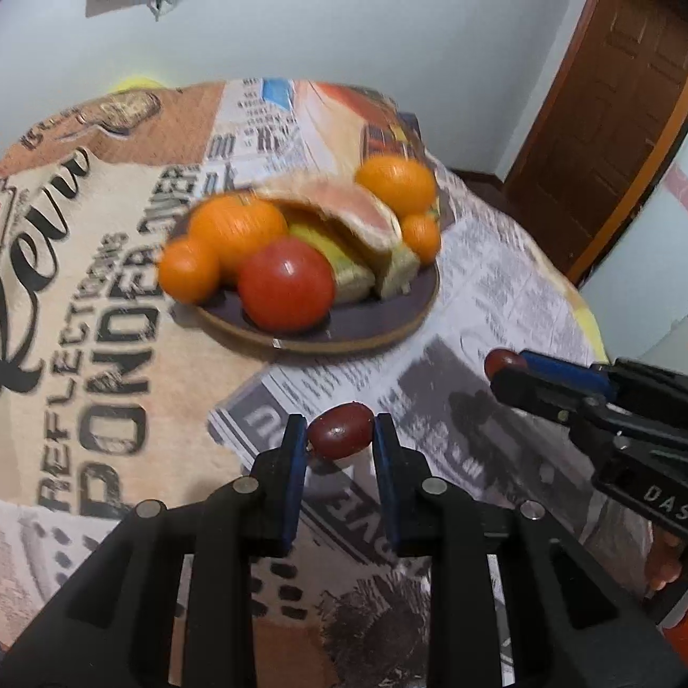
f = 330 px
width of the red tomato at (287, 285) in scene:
4.7 cm.
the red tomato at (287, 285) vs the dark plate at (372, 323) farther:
The dark plate.
